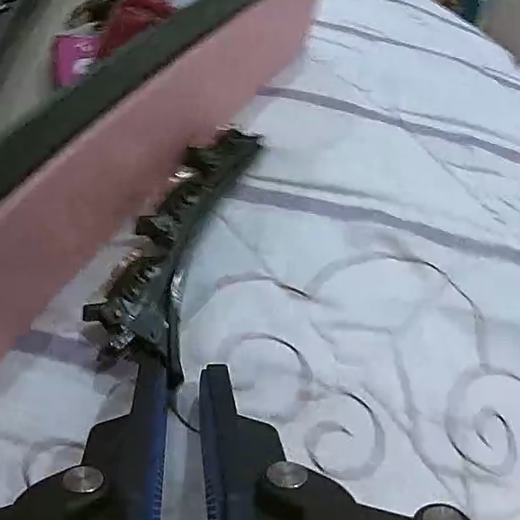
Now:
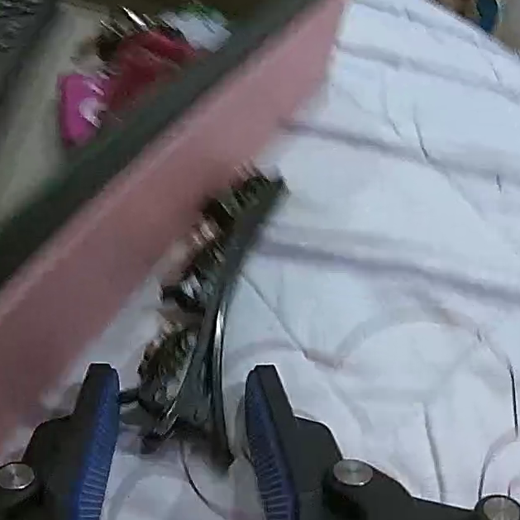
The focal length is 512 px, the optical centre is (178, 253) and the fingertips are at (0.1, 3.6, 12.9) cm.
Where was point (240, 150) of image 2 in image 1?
[219, 108]
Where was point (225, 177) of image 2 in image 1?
[204, 130]
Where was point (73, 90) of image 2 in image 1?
[64, 48]
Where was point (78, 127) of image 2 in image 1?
[69, 78]
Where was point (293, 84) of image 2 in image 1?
[270, 52]
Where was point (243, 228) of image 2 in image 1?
[219, 176]
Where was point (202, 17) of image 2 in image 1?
out of view
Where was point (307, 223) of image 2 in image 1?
[281, 173]
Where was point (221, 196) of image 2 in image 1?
[199, 147]
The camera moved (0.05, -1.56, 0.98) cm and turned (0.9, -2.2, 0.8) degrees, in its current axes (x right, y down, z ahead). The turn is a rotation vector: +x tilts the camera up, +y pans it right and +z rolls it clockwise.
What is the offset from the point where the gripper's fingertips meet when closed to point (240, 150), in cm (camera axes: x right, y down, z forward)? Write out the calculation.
Match in image 1: (219, 108)
Lens distortion: too large to triangulate
Depth ≈ 15.2 cm
Right of the camera = (x − centre x) × depth ÷ focal length = (240 − 178) × 15.2 ÷ 512 = 1.8 cm
Down from the camera = (y − centre y) × depth ÷ focal length = (150 − 253) × 15.2 ÷ 512 = -3.1 cm
From the fingertips = (right, down, depth) − fingertips = (1.8, -3.1, 15.2) − (0.1, 3.6, 12.9) = (1.7, -6.7, 2.3) cm
Would closing now pinch that exact spot? no
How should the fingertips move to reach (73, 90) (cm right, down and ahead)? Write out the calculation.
Match in image 1: (64, 48)
Lens distortion: too large to triangulate
Depth ≈ 16.9 cm
Right of the camera ≈ -3.7 cm
Down from the camera ≈ -5.7 cm
From the fingertips = (right, down, depth) − fingertips = (-3.7, -5.7, 16.9) − (0.1, 3.6, 12.9) = (-3.8, -9.3, 4.0) cm
Would closing now pinch that exact spot? no
